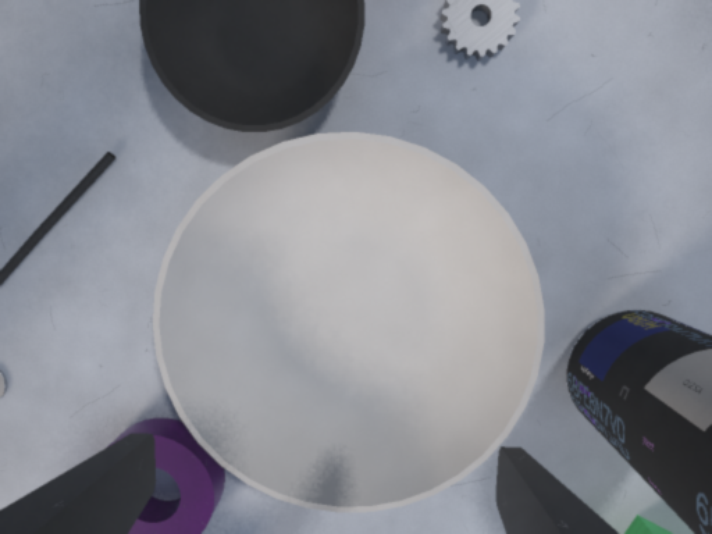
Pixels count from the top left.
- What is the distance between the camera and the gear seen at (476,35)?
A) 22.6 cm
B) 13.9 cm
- A
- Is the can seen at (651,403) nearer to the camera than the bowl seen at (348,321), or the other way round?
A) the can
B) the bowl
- A
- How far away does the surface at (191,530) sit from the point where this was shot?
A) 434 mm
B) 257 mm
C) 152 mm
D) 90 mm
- B
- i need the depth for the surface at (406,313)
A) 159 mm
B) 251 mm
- B
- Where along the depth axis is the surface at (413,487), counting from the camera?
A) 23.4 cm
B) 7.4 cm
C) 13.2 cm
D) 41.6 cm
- A
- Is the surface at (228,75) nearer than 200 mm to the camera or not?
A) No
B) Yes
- A
